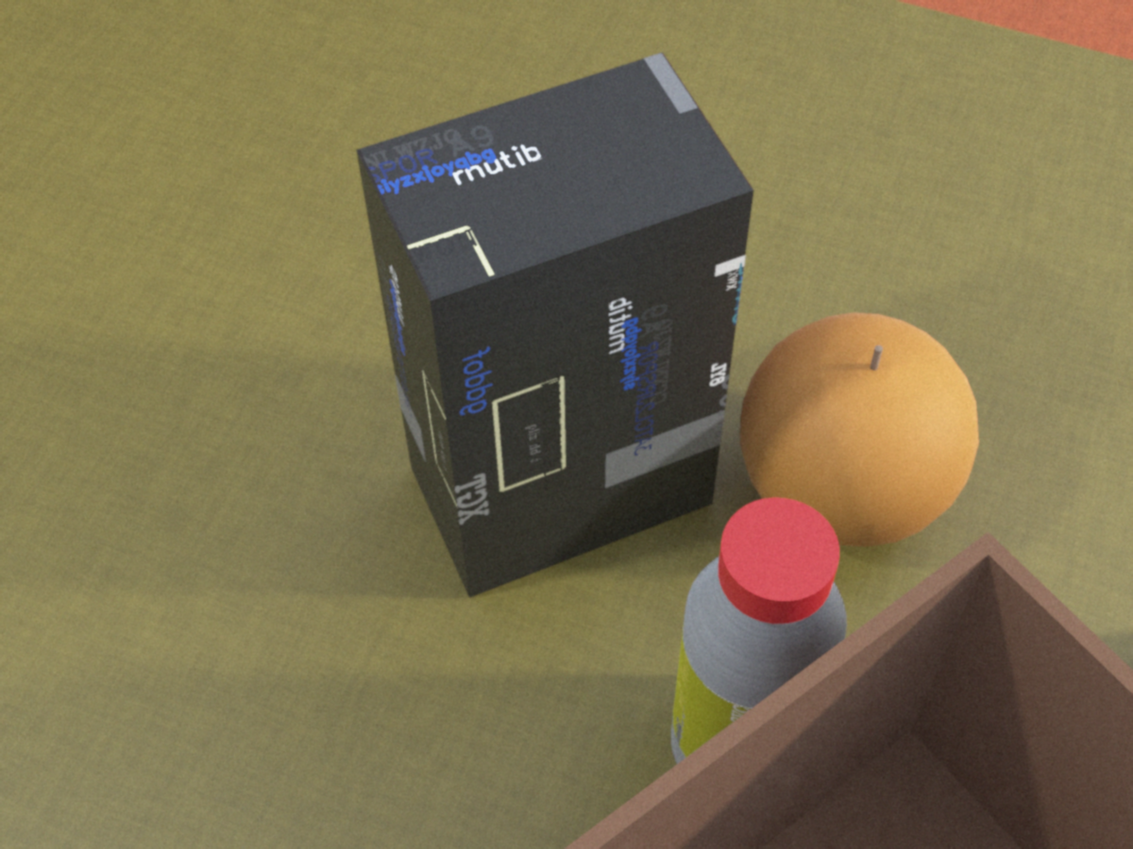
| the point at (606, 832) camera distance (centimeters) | 37.2 |
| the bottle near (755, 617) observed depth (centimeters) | 40.8 |
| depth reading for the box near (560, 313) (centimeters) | 43.0 |
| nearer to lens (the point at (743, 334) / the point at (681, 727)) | point at (681, 727) |
